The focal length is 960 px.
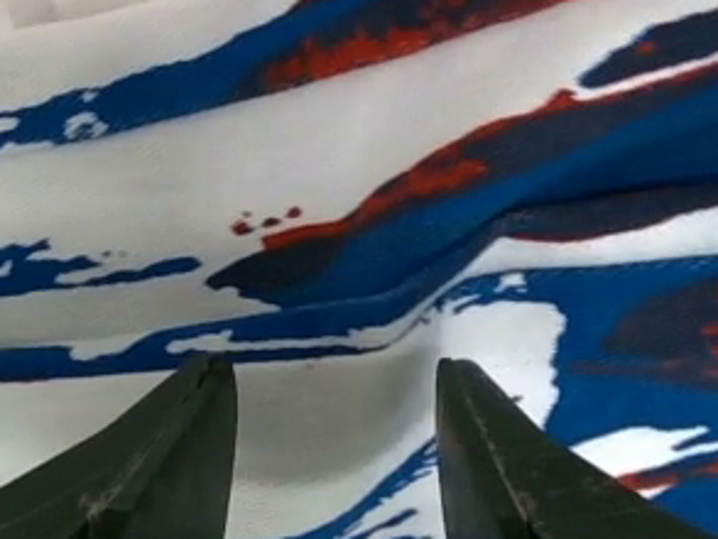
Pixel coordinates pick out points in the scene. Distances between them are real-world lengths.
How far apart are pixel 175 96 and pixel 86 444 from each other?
0.182 ft

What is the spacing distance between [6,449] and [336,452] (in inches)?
2.14

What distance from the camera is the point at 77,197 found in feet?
0.473

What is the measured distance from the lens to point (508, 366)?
150 mm

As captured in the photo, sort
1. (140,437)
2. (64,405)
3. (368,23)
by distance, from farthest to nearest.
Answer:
(64,405)
(368,23)
(140,437)

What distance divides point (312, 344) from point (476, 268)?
0.093ft

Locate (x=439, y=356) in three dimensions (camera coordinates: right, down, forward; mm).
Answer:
(13, 14, 149)

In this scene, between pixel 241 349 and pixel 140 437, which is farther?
pixel 241 349

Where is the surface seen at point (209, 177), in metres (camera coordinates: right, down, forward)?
(-0.022, -0.014, 0.142)

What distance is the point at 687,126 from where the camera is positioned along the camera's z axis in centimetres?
13.8

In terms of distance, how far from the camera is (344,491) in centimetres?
15.7

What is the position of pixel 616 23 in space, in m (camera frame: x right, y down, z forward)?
(0.036, -0.035, 0.134)

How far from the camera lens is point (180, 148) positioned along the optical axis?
14.1cm

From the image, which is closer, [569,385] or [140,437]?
[140,437]

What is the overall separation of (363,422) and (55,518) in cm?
7.4

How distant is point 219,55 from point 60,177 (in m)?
0.031

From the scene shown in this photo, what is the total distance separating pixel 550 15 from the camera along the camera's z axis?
0.442 ft

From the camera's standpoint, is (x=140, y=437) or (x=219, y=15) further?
(x=219, y=15)

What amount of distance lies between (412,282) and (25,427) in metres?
0.067

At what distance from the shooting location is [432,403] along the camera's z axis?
152 millimetres

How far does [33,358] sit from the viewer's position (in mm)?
154

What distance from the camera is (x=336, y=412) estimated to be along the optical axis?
153 mm

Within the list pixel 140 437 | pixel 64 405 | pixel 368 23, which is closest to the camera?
pixel 140 437
